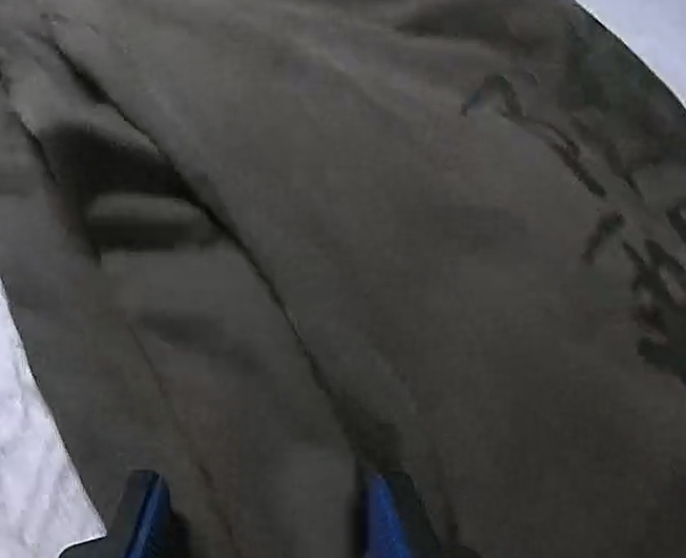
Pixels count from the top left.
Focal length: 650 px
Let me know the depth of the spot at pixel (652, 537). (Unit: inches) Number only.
5.0

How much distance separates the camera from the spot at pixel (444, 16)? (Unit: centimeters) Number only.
23.8

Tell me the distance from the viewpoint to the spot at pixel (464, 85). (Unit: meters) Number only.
0.219

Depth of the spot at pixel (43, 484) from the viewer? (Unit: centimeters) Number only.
12.7

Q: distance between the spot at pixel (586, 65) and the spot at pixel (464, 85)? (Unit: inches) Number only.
2.0

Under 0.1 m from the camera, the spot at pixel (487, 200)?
Nope.

